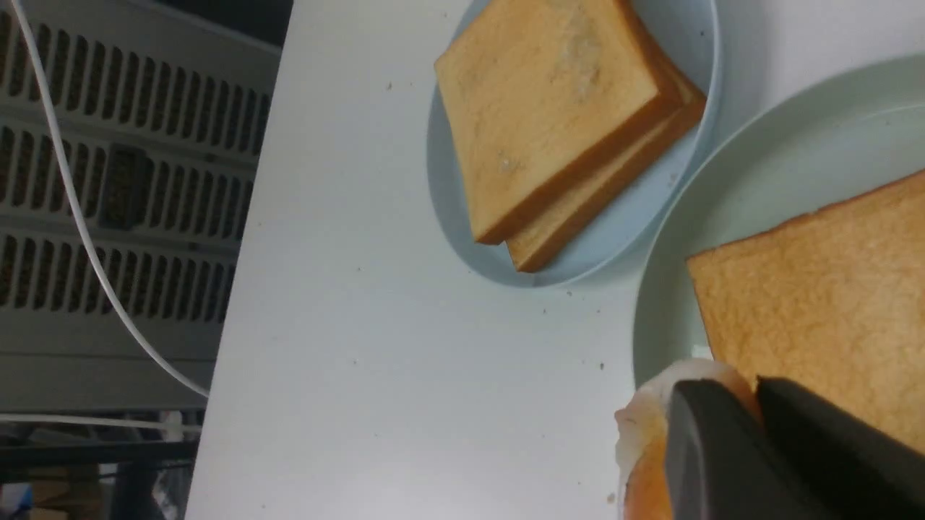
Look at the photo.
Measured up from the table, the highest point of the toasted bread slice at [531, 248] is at 2.2 cm.
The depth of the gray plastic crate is 80.4 cm.
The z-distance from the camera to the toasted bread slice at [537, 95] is 31.4 cm.
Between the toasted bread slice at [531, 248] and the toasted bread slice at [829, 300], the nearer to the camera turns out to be the toasted bread slice at [829, 300].
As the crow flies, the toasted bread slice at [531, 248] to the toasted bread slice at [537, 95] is 7.4 cm.
